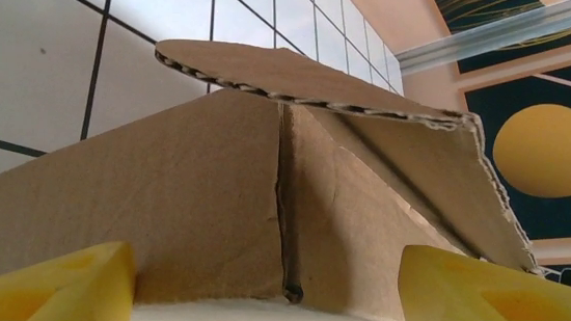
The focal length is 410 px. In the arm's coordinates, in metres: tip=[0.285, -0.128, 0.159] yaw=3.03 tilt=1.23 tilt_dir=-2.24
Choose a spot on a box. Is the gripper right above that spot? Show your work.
Box: pixel (201, 207)
Where the gripper would land: (267, 264)
Error right in the picture ≈ -0.011 m
Error up in the picture ≈ 0.012 m
Picture right, in the arm's axes = (cos(yaw), sin(yaw)) = (cos(3.03), sin(3.03)) = (-0.994, 0.111)
Picture up, in the arm's axes = (-sin(yaw), cos(yaw)) = (-0.111, -0.994)
Move = error right * picture right + error up * picture up = -0.011 * (-0.994, 0.111) + 0.012 * (-0.111, -0.994) = (0.010, -0.013) m
New position = tip + move = (0.285, -0.128) + (0.010, -0.013) = (0.295, -0.141) m
Distance to move = sqrt(0.010^2 + (-0.013)^2) = 0.016 m
Lined up (within 0.02 m)? 0.016 < 0.02, so yes
